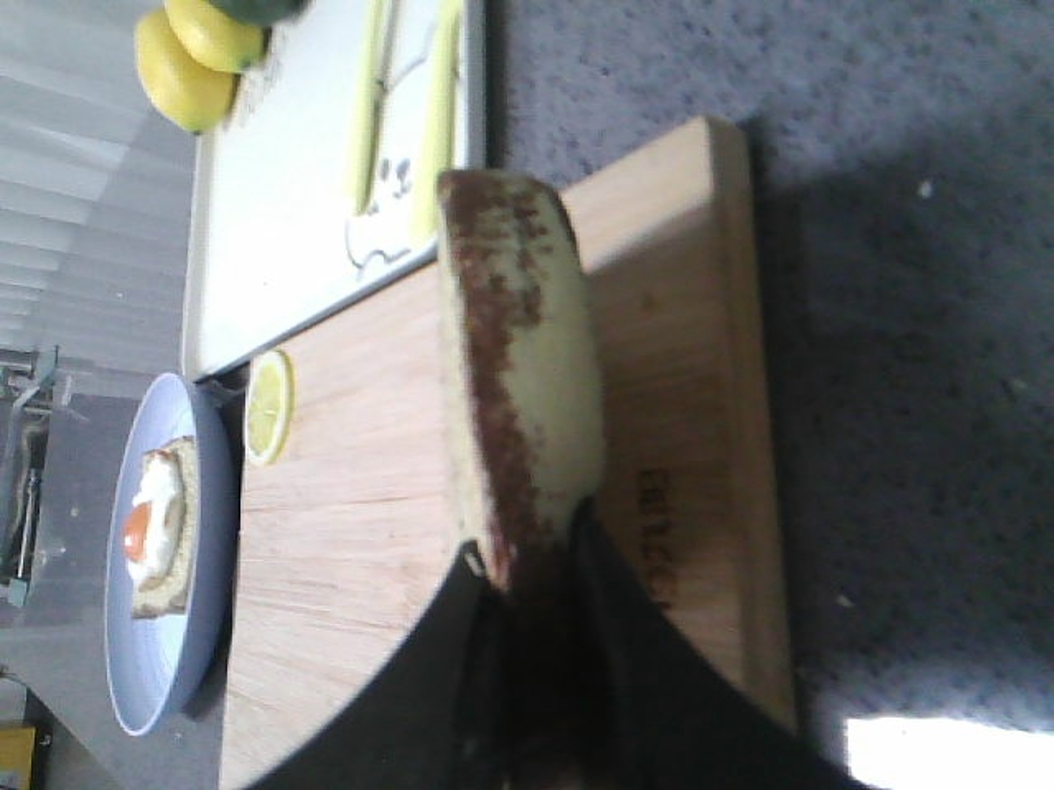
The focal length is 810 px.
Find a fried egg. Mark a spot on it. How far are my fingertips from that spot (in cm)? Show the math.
Where the fingertips would meet: at (542, 598), depth ≈ 11.7 cm
Fried egg: at (152, 527), depth ≈ 50.5 cm
Forward = object depth − fingertip depth = 50.5 − 11.7 = 38.8 cm
Right of the fingertips ≈ -23.1 cm
Down from the fingertips ≈ 6.2 cm
Distance = √(forward² + right² + down²) = √(38.8² + (-23.1)² + 6.2²) = 45.6 cm
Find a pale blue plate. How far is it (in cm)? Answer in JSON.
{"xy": [158, 657], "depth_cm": 56.3}
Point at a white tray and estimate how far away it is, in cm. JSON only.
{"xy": [280, 255], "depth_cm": 47.7}
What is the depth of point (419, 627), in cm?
9.0
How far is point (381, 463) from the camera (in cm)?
31.3
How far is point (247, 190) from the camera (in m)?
0.545
